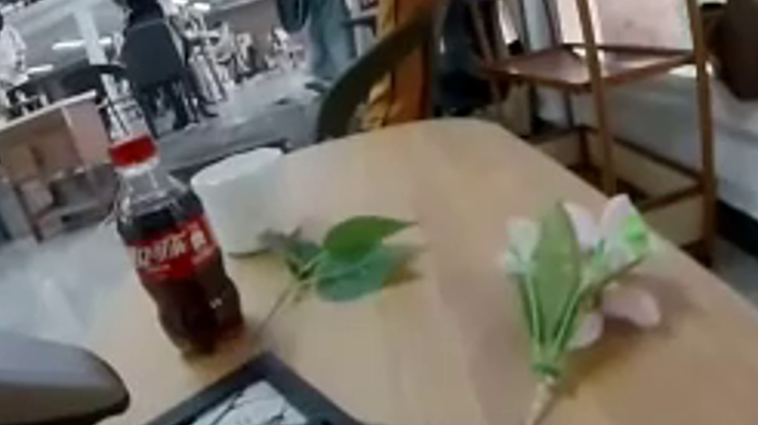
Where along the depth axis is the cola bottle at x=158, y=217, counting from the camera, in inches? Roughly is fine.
11
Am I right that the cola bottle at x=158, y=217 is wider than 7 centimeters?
no
